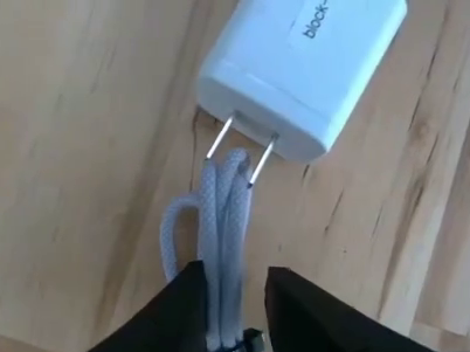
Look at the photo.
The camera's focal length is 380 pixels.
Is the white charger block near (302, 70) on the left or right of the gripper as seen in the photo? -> Confirmed: right.
